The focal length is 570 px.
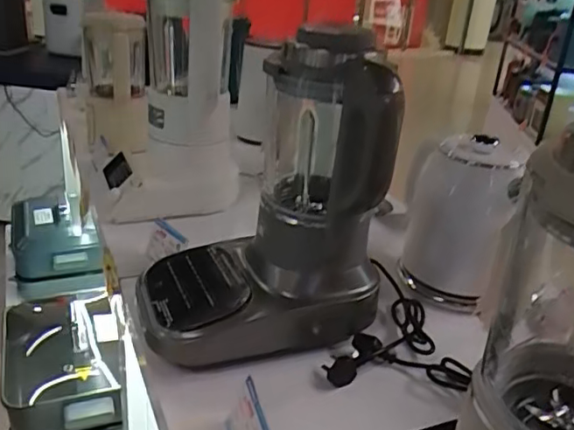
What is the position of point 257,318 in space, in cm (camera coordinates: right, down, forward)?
(-3.3, 11.8, 65.5)

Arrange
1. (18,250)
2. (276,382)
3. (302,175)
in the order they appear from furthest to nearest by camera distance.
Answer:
(18,250) → (302,175) → (276,382)

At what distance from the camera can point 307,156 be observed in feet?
2.338

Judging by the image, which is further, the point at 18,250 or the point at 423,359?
the point at 18,250

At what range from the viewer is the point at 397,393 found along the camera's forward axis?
26.32 inches

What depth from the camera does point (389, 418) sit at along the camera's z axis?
2.073 feet

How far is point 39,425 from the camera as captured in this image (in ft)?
3.290

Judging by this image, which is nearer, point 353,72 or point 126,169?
point 353,72

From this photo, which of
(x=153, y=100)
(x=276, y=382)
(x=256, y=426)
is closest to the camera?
(x=256, y=426)

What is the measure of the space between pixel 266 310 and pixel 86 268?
939mm

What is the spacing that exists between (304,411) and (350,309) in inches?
5.67

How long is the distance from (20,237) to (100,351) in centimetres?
59.1

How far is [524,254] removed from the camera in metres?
0.398

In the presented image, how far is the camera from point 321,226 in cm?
66.8

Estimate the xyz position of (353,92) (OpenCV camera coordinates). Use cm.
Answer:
(7.0, -12.9, 60.4)

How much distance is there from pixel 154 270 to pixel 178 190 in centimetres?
32.5

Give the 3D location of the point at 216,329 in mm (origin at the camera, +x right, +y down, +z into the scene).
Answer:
(-80, 130, 649)

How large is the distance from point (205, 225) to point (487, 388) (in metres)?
0.730

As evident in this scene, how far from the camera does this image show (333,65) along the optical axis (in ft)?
2.045

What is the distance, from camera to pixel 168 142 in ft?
3.393

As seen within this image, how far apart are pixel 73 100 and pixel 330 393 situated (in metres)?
1.308

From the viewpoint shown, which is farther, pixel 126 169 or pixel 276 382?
pixel 126 169

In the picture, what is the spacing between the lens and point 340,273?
704mm
